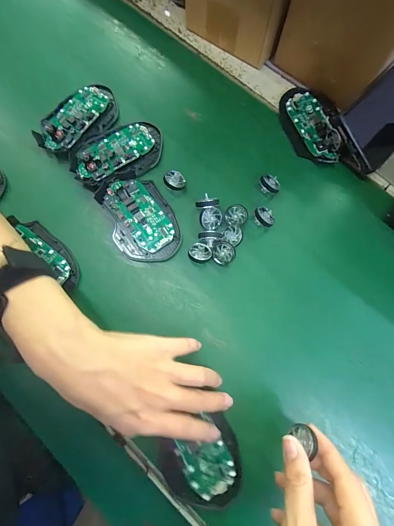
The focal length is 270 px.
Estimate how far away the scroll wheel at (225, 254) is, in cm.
29.8
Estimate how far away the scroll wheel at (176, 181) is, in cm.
32.5
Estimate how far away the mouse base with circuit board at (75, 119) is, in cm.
35.2
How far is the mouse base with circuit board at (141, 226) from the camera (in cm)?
31.5
